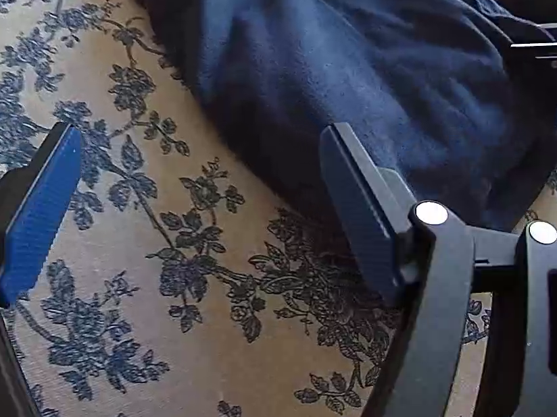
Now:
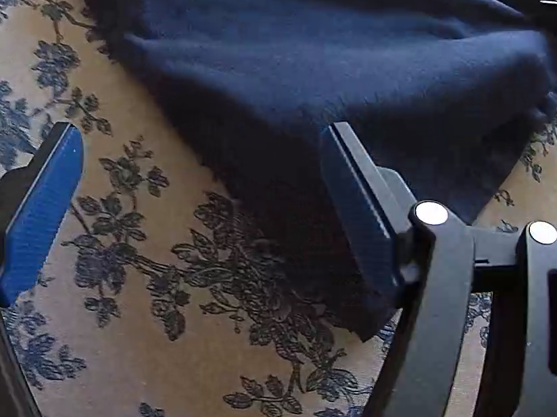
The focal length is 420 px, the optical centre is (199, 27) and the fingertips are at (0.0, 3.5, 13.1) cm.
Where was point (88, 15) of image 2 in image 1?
[159, 42]
